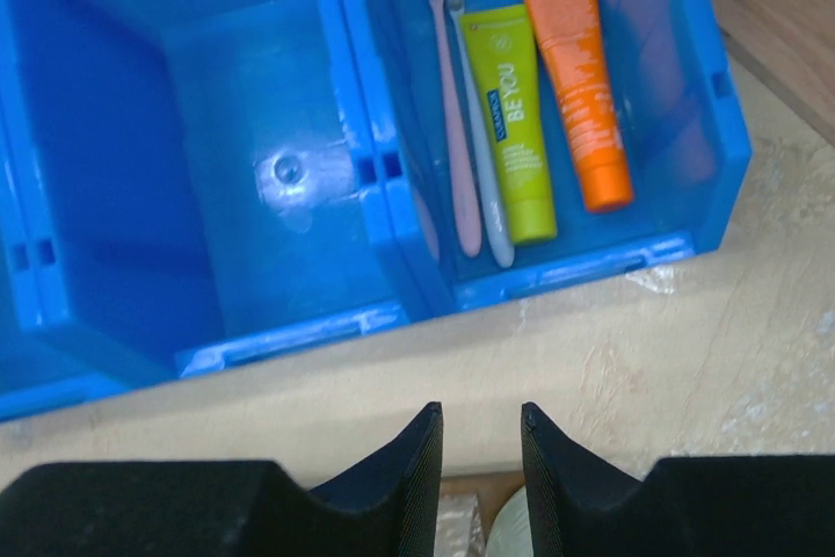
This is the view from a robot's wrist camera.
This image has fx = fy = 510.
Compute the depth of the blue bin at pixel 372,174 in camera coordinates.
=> 207mm
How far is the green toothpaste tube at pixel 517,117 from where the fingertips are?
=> 197mm
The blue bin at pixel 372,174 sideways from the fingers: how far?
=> Left 45mm
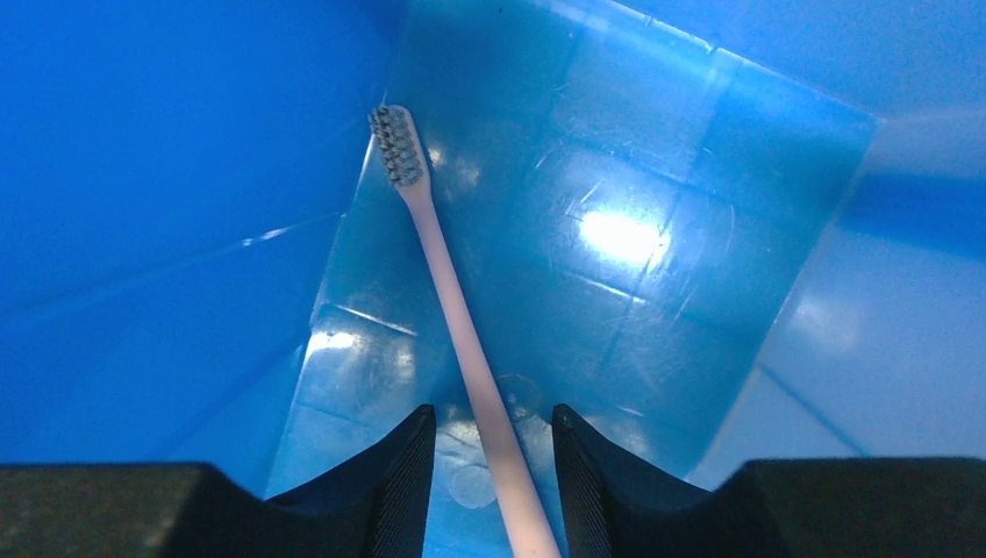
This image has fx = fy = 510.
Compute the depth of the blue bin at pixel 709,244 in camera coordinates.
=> 141mm
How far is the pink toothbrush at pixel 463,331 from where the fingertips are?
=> 24mm
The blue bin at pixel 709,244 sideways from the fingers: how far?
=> Right 61mm
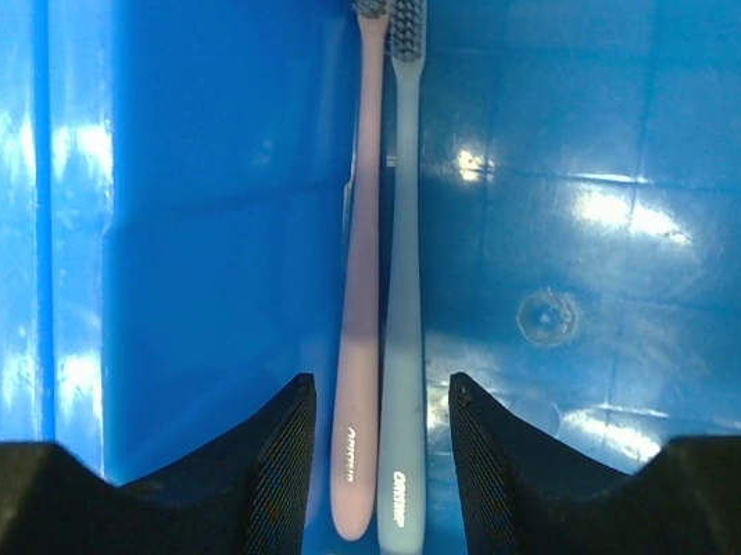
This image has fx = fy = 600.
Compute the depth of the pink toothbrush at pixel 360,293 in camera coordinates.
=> 172mm
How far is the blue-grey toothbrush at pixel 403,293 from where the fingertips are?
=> 33mm
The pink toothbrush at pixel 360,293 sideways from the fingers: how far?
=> Left 6mm
